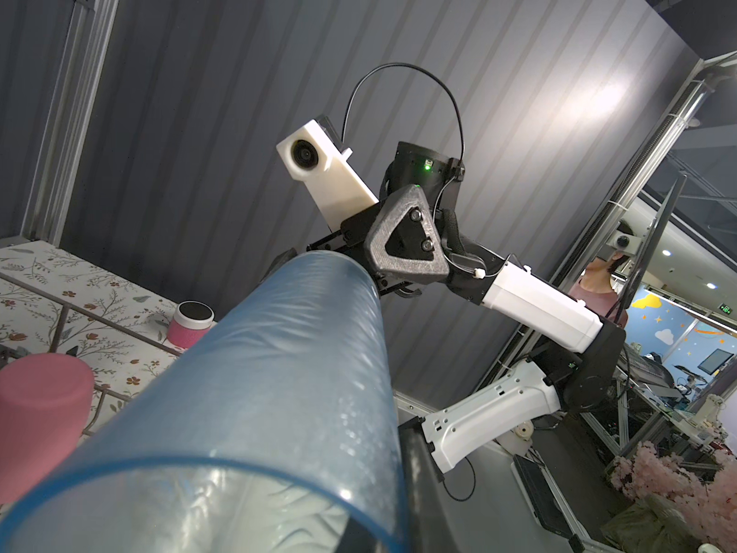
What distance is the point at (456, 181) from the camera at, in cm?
30.7

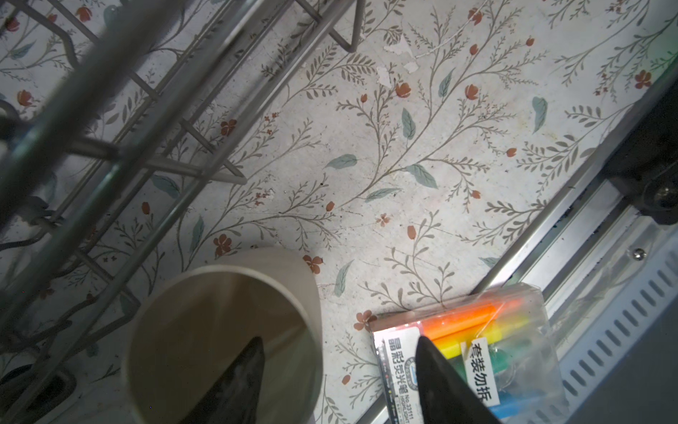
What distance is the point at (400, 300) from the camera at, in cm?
20.3

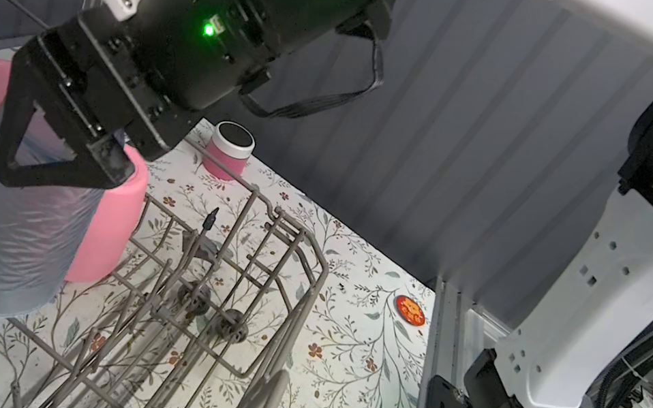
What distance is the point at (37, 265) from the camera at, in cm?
26.4

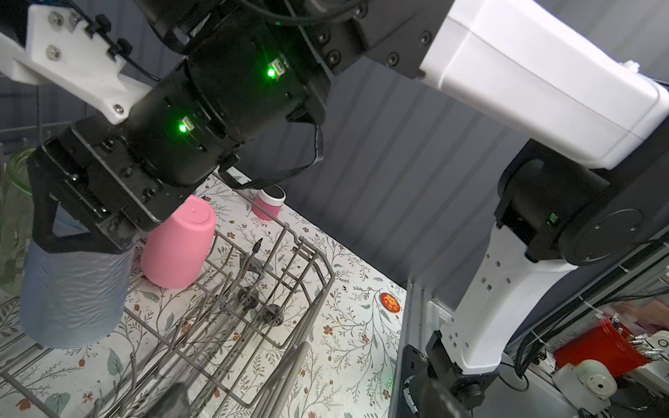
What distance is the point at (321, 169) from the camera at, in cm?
74.8

